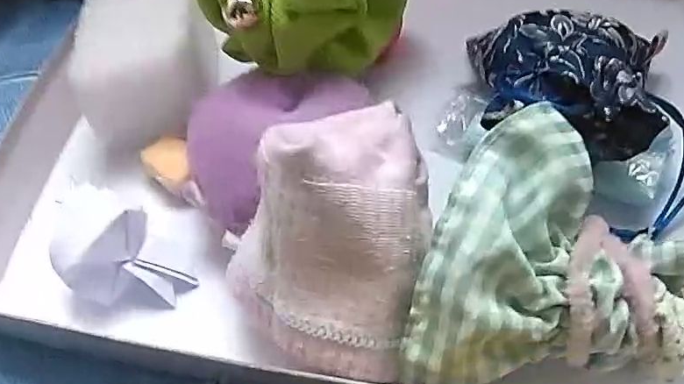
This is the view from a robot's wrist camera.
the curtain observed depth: no curtain in this image
depth at the pink cloth: 16 cm
white foam block position in the image: (138, 57)
